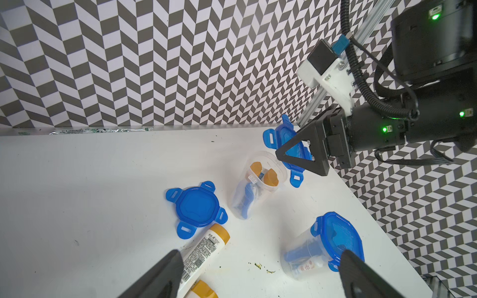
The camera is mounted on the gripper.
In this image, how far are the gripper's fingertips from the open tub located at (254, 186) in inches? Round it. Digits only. 8
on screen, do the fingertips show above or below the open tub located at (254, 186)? below
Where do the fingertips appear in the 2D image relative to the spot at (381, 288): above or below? above
